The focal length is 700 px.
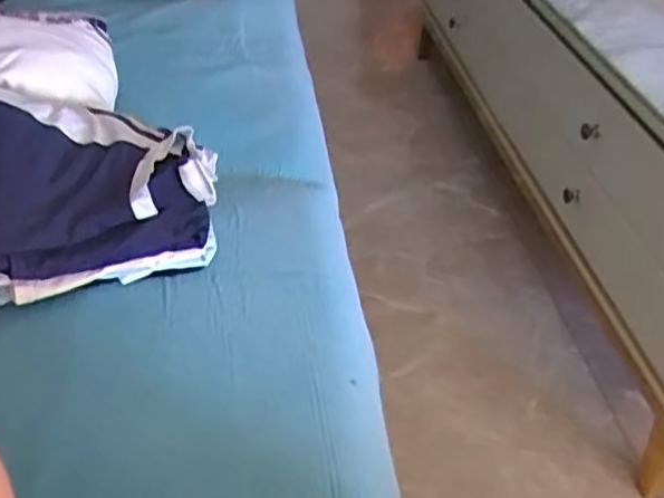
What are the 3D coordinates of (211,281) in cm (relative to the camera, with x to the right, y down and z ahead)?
(-11.8, 3.2, 68.5)

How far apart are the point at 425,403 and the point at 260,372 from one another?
522 mm

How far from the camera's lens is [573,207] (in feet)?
3.583

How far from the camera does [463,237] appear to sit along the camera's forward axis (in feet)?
4.663

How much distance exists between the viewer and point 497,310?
124.2 centimetres

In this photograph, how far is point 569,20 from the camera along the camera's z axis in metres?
1.054

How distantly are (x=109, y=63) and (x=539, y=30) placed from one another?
2.269 feet

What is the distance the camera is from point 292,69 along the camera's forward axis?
1210 millimetres

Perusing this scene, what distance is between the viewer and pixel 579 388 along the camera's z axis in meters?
1.078

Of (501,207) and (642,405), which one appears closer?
(642,405)

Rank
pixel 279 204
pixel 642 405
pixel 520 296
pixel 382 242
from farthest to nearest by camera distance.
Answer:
1. pixel 382 242
2. pixel 520 296
3. pixel 642 405
4. pixel 279 204

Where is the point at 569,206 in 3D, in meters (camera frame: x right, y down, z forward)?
(0.375, -0.068, 1.093)

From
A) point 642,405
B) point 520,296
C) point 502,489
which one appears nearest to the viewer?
point 502,489

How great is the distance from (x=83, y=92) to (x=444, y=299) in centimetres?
73.6

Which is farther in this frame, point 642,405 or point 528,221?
point 528,221

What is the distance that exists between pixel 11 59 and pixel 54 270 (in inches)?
15.08

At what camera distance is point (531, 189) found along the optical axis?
4.036 ft

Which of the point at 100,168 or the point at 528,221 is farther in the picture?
the point at 528,221

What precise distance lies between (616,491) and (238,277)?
629 mm

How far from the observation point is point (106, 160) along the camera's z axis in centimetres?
70.2

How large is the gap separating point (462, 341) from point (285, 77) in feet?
1.726

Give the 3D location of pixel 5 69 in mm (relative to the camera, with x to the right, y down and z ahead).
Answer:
(-382, -209, 818)

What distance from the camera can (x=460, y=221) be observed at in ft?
4.686
